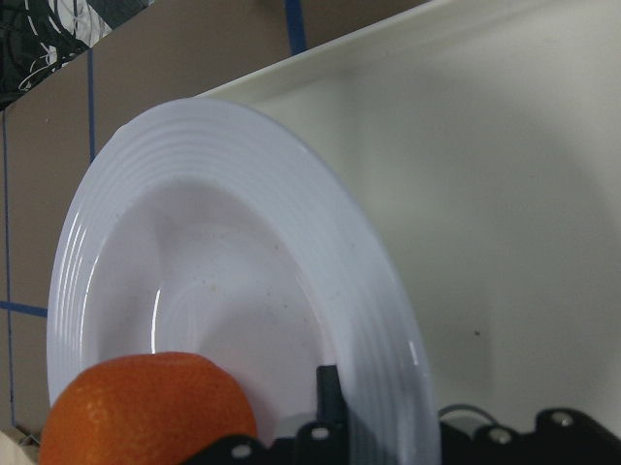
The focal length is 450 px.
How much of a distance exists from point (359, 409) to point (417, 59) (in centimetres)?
15.1

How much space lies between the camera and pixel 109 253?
204 millimetres

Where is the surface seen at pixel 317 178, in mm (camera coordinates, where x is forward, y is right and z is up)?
(124, 1, 15)

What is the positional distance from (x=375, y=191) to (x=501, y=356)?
8.9cm

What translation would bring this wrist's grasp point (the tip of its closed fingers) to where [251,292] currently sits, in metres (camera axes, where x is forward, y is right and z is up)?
(0.016, -0.035, 0.034)

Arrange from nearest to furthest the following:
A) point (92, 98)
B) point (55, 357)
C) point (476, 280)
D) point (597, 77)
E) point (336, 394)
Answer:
point (336, 394) < point (597, 77) < point (476, 280) < point (55, 357) < point (92, 98)

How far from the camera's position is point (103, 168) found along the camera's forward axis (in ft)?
0.628

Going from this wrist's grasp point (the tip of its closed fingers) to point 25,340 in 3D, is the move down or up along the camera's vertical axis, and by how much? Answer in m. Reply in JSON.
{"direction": "down", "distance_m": 0.068}

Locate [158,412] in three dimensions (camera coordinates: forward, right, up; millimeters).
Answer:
(154, -53, -62)

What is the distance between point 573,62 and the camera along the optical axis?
161mm

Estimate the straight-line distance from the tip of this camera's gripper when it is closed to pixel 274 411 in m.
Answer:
0.031

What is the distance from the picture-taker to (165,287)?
21.1 cm

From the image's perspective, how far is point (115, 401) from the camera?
0.152 meters

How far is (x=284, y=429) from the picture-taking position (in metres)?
0.165

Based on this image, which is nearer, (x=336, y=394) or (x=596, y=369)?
(x=336, y=394)

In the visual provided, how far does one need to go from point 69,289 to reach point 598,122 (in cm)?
23.6

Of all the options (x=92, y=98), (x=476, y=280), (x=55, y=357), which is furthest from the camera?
(x=92, y=98)

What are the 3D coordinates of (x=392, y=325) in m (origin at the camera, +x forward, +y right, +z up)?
(0.112, 0.020, -0.023)

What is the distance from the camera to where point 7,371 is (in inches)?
22.44

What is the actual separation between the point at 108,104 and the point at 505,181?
1.155 ft

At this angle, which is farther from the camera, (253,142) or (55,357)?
(55,357)

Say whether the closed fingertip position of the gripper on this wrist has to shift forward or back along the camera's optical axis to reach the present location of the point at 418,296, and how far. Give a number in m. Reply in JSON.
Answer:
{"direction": "forward", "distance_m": 0.038}

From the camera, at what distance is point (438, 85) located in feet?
0.629

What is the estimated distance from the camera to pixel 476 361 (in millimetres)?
183

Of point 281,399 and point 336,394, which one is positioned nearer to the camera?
point 336,394

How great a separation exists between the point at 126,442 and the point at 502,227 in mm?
154
